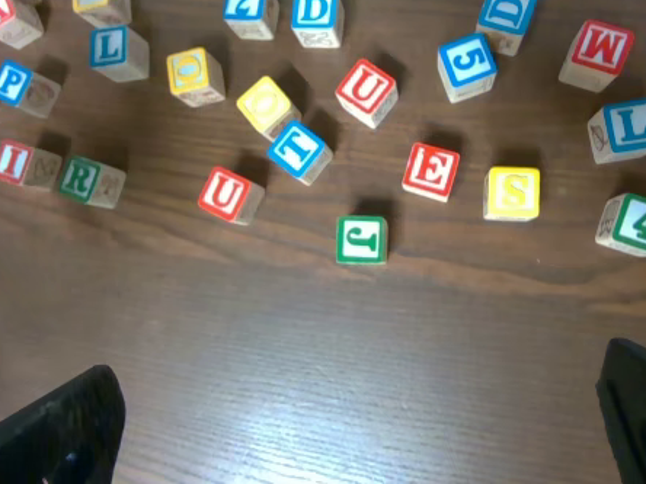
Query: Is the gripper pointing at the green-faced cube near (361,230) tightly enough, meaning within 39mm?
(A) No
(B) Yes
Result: A
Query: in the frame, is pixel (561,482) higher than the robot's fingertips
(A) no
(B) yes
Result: A
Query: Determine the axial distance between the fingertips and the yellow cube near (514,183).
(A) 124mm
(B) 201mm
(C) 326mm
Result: B
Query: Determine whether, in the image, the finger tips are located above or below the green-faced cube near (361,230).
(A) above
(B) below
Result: B
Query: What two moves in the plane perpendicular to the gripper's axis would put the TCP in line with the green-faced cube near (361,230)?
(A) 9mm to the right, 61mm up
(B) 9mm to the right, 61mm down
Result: B
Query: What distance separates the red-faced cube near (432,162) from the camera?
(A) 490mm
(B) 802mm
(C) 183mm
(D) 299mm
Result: D
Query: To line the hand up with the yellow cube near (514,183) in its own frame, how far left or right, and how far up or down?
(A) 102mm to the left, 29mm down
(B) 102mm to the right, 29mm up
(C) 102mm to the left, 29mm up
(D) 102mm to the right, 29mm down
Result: D
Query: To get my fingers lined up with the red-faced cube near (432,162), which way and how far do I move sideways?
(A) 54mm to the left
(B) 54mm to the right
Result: B
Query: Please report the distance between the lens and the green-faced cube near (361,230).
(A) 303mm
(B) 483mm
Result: A
